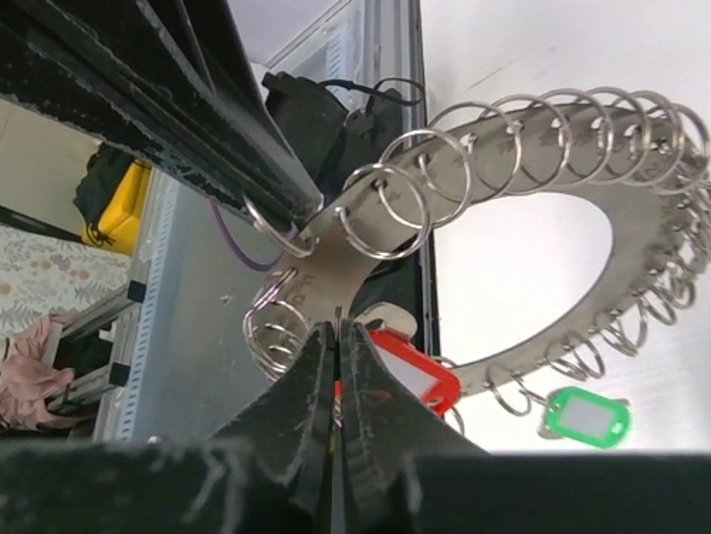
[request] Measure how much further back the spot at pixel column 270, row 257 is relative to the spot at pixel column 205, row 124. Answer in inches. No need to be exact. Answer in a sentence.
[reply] The depth of the spot at pixel column 270, row 257 minus the depth of the spot at pixel column 205, row 124 comes out to 21 inches.
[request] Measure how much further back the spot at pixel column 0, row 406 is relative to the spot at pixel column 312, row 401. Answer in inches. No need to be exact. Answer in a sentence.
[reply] The depth of the spot at pixel column 0, row 406 minus the depth of the spot at pixel column 312, row 401 comes out to 34 inches.
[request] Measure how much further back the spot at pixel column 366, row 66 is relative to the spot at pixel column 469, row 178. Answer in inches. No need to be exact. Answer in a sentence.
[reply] The depth of the spot at pixel column 366, row 66 minus the depth of the spot at pixel column 469, row 178 comes out to 20 inches.
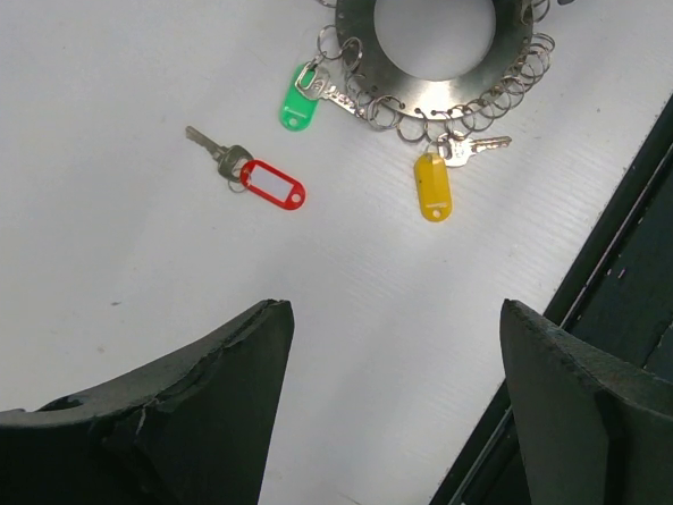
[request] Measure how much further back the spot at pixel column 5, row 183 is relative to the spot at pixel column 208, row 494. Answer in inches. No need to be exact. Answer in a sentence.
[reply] The depth of the spot at pixel column 5, row 183 minus the depth of the spot at pixel column 208, row 494 comes out to 11 inches.
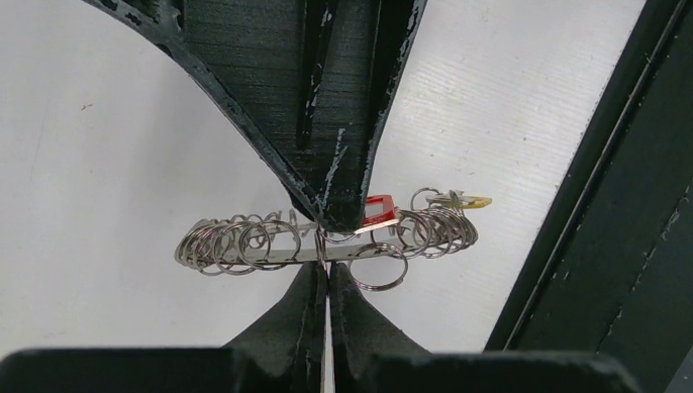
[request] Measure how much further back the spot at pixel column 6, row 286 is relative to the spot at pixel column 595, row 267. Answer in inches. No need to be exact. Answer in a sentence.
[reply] The depth of the spot at pixel column 6, row 286 minus the depth of the spot at pixel column 595, row 267 comes out to 2 inches.
